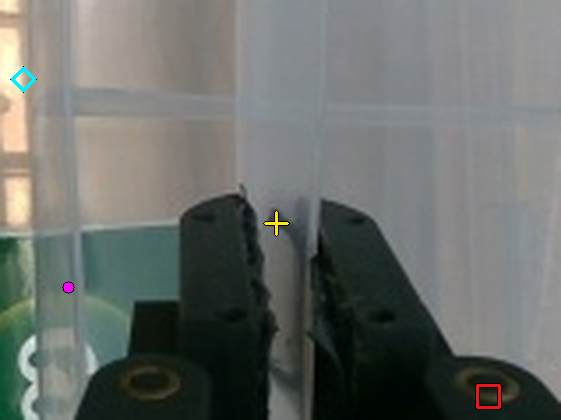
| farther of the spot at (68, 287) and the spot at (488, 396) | the spot at (68, 287) |
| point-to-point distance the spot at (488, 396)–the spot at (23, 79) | 8.8 inches |
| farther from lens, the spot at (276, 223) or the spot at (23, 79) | the spot at (23, 79) |
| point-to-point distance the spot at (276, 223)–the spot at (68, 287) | 3.6 inches |
